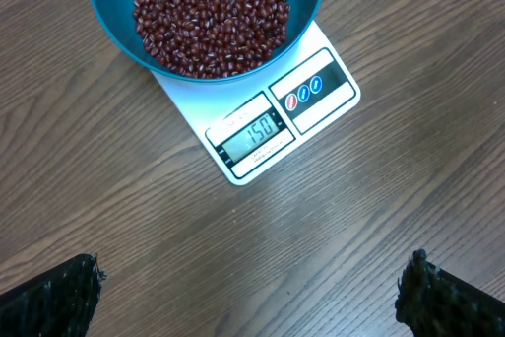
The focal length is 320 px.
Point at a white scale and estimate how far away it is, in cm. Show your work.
Location: (255, 115)
Edges: (195, 132), (327, 39)
Size in the image = sqrt((327 - 195)**2 + (132 - 39)**2) = 161 px
Physical size ~ 15.2 cm
Distance = focal length * physical size / size in the image = 320 * 15.2 / 161 = 30.2 cm
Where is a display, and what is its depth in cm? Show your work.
Location: (250, 138)
Edges: (227, 154), (272, 122)
Size in the image = sqrt((272 - 227)**2 + (154 - 122)**2) = 55 px
Physical size ~ 5.2 cm
Distance = focal length * physical size / size in the image = 320 * 5.2 / 55 = 30.3 cm
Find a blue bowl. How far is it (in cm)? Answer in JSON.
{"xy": [119, 2], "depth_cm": 25.1}
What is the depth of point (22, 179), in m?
0.313
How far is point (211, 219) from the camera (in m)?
0.315
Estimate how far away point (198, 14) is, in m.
0.264
